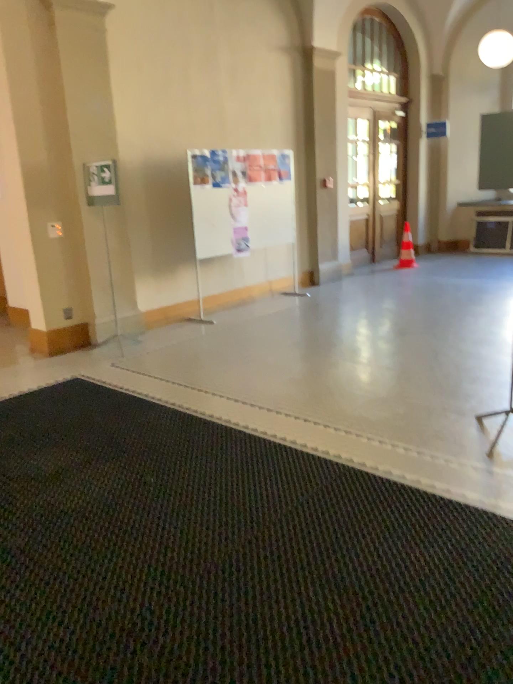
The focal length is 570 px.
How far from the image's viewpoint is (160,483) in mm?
3016

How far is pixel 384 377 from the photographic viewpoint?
176 inches

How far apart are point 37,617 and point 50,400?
97.6 inches

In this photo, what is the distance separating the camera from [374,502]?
275 cm

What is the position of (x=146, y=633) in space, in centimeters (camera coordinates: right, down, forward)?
(-38, 106, 203)

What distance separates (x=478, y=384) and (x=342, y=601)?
8.15ft

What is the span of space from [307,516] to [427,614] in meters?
0.75

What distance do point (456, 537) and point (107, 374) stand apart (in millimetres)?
3327

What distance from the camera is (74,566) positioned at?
240cm

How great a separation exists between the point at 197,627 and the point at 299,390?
2.41 metres

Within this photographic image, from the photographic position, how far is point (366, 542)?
2.45 m

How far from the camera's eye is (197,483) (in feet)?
9.84

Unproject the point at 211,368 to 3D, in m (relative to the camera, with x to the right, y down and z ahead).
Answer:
(-0.38, 0.29, 4.90)

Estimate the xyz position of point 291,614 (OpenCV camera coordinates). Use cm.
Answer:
(13, 101, 207)

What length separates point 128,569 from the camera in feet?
7.77

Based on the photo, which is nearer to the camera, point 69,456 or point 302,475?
point 302,475

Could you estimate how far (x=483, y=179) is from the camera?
10.3 feet

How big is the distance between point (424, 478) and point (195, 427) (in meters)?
1.51

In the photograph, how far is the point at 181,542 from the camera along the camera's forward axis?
2525mm
